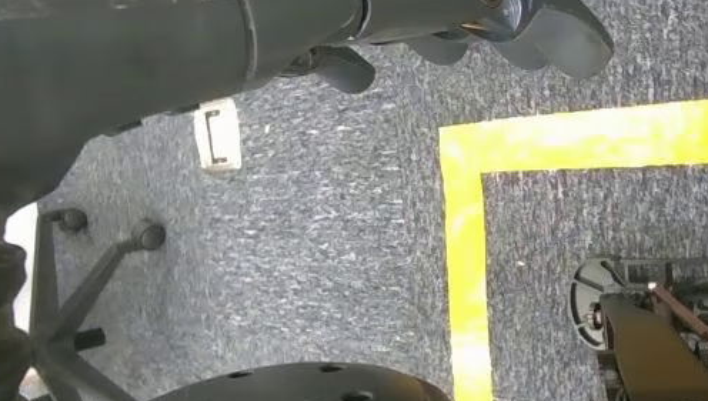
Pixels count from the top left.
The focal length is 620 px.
50cm: is the surface at (267, 147) farther than that from the camera? -> Yes.
Would you say the surface at (461, 261) or the surface at (581, 254) is farther from the camera? Reply in plain English. -> the surface at (461, 261)
Please tell me the depth of the surface at (451, 223) as seen from the camera. Reply in plain English. -> I'd estimate 78.5cm.
Give the 3D distance separating the surface at (451, 223) and the surface at (317, 92). Reply in plain English. -> Roughly 30.5cm in a straight line.
So how far is the surface at (581, 254) from the surface at (89, 318)? Reply in plain English. -> Around 130.6cm.
